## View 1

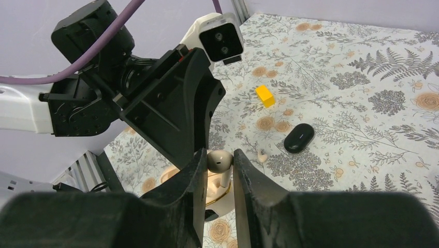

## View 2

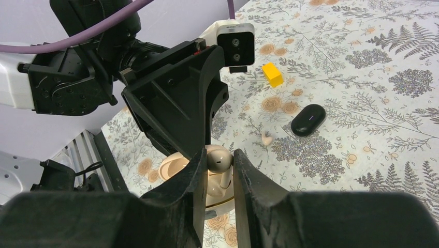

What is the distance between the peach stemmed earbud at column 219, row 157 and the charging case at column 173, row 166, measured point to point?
Best guess: 0.04 metres.
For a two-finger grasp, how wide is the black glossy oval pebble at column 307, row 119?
About 0.04 metres across.
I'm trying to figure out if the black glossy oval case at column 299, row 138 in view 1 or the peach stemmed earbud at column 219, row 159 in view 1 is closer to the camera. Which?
It looks like the peach stemmed earbud is nearer.
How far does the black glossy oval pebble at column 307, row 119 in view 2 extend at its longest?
It measures roughly 0.07 metres.
